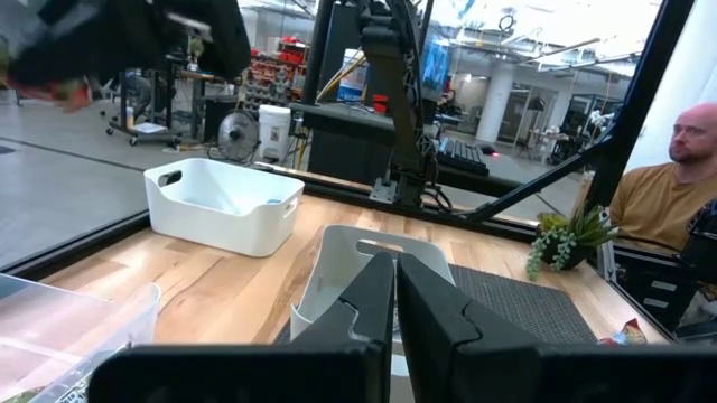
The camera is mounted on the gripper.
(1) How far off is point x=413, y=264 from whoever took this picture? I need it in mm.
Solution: about 95 mm
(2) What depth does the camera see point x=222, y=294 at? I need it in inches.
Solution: about 19.2 in
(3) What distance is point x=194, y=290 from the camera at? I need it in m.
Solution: about 0.484 m
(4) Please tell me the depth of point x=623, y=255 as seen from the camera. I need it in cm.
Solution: about 89.2 cm
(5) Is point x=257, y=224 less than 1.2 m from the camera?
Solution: yes
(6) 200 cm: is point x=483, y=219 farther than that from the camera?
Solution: no
